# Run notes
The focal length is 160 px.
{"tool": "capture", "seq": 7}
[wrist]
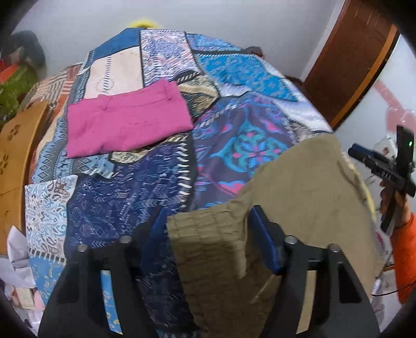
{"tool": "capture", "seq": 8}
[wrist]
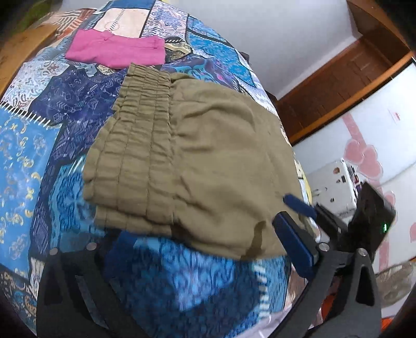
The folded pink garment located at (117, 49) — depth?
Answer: 10.4 inches
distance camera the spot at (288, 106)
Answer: 82.1 inches
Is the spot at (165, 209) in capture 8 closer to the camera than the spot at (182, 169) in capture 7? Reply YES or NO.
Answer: YES
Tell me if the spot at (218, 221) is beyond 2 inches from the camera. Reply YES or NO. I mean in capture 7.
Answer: YES
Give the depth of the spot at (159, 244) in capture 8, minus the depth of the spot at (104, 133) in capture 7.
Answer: -6.3 inches
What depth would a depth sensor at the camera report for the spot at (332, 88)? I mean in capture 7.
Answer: 55.6 inches
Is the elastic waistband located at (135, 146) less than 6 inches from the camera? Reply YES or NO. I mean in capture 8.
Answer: YES
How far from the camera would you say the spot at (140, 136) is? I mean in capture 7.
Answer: 10.5 inches
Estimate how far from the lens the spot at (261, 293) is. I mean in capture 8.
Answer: 4.0 inches
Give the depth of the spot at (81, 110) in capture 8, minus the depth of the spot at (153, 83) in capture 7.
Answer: -7.1 inches
